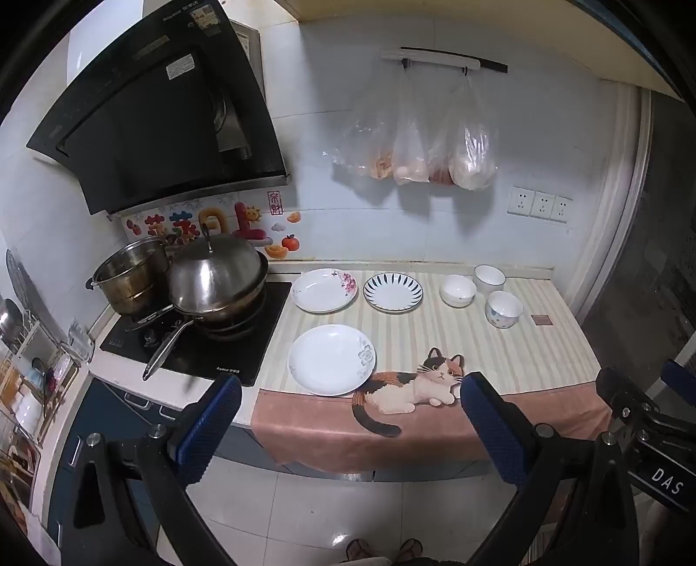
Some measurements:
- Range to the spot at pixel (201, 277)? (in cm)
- 57.5 cm
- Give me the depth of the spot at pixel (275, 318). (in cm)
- 75.5 cm
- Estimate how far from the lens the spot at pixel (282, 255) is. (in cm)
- 90.2 cm
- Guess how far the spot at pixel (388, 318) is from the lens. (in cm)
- 73.7 cm
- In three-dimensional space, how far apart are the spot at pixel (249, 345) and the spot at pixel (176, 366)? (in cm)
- 23.2 cm
